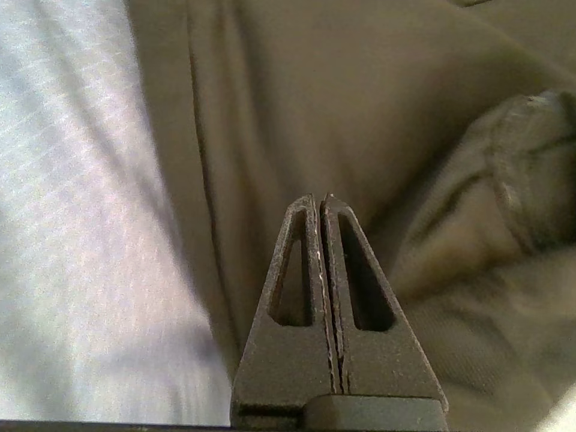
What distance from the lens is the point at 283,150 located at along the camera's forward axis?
8.26 inches

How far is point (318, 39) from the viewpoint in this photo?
220 millimetres

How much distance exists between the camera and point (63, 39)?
0.620 feet

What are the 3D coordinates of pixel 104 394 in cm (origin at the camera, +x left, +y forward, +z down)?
(8.4, 17.6, 8.1)

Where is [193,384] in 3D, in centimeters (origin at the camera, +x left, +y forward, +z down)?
(4.7, 19.3, 8.3)

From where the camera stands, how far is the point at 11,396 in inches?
6.34

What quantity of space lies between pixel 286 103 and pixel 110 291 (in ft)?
0.423

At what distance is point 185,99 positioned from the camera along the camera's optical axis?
0.203 metres

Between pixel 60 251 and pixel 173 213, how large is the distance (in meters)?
0.053

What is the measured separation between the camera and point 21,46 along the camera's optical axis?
18.0 cm

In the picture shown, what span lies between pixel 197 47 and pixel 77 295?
0.445 feet

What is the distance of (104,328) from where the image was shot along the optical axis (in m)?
0.178

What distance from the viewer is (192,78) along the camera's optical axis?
20.5 cm

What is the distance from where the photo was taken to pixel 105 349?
0.178m

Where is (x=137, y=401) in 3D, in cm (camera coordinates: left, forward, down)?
(7.1, 18.1, 8.7)

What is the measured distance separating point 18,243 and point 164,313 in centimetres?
6.9

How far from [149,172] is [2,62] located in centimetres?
7.9

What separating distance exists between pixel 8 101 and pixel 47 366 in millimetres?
119
